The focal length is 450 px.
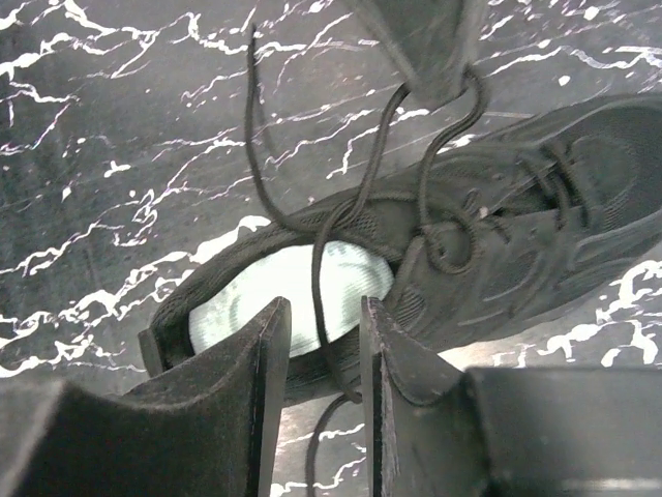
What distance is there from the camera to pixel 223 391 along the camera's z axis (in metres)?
0.083

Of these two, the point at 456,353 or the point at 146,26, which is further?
the point at 146,26

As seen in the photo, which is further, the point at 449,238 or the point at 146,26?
the point at 146,26

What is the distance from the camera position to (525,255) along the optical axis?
17.8cm

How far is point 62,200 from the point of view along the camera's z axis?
0.285 meters

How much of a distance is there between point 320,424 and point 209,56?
237 mm

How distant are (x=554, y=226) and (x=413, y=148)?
11.1cm

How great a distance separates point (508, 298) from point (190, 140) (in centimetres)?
20.9

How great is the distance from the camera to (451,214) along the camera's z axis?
16.8 cm

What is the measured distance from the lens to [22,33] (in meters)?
0.305

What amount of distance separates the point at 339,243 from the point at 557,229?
90mm

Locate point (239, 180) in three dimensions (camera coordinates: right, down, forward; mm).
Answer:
(-56, -41, 277)

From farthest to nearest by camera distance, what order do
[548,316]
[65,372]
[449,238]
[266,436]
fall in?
[65,372]
[548,316]
[449,238]
[266,436]

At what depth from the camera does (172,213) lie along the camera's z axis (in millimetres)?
277

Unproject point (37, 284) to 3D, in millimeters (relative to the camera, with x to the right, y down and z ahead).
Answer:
(-179, 22, 278)

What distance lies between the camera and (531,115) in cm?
26.8

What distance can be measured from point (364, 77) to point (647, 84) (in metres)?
0.172

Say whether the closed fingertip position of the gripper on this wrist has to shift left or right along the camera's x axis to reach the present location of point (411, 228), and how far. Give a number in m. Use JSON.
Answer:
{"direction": "right", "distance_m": 0.033}

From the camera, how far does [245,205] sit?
0.899 feet

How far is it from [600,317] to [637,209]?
3.20 inches

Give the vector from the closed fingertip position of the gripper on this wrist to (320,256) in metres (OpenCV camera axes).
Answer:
(-0.001, -0.016, 0.024)

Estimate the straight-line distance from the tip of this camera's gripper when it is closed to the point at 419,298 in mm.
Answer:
37

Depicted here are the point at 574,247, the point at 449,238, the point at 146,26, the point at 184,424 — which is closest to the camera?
the point at 184,424

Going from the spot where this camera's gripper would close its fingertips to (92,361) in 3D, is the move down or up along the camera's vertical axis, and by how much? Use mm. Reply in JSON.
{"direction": "down", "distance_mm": 48}

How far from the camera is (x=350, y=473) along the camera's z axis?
9.68 inches

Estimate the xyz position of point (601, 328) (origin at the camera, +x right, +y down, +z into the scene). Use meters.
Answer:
(0.153, 0.045, 0.246)

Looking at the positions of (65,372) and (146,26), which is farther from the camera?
(146,26)
